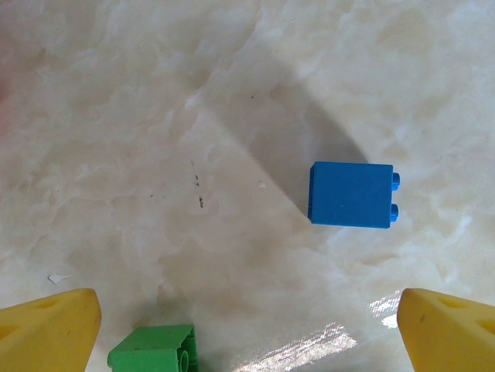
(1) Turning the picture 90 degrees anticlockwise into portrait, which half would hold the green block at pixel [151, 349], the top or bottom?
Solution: Bottom
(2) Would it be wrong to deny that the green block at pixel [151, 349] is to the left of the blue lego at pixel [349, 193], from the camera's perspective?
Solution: Yes
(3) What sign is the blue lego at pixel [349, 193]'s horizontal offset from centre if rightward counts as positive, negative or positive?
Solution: Positive
